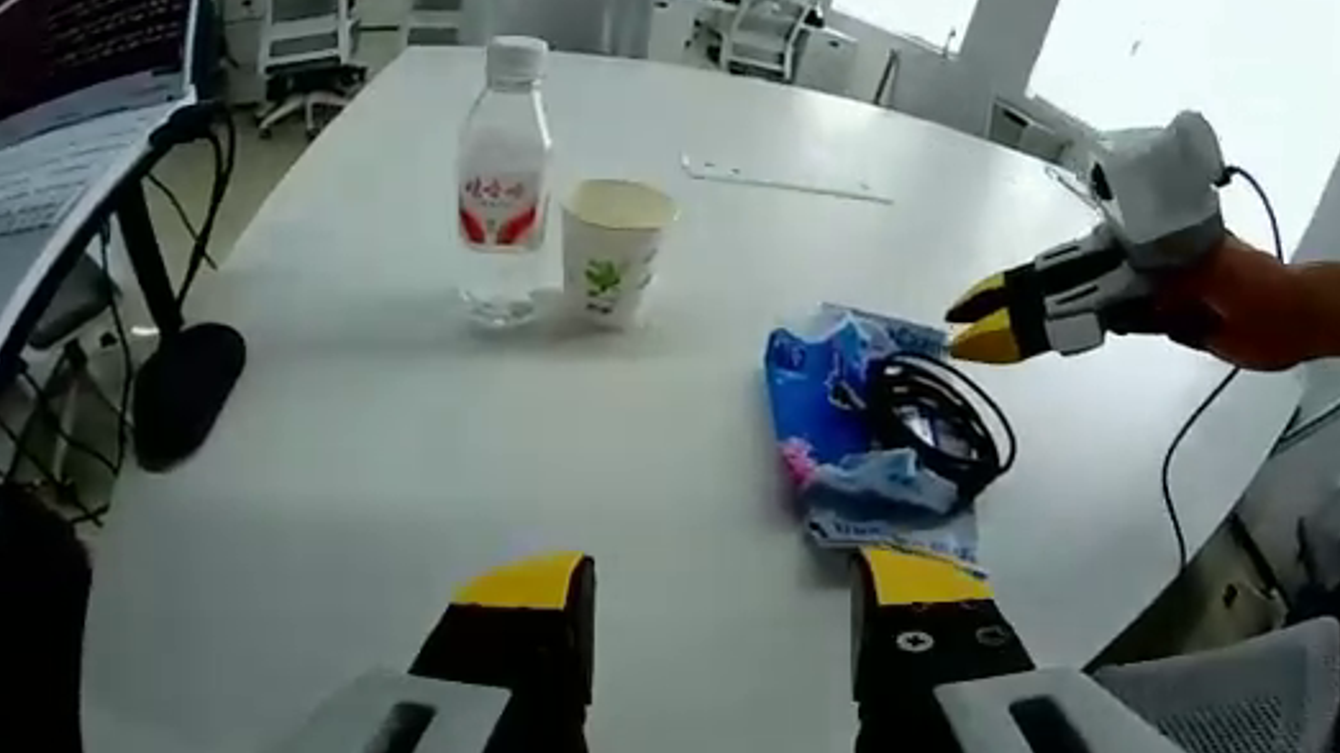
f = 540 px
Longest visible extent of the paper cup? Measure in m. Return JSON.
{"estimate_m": 0.092}
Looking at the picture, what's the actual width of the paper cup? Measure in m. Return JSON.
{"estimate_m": 0.059}
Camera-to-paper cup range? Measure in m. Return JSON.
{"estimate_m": 0.324}
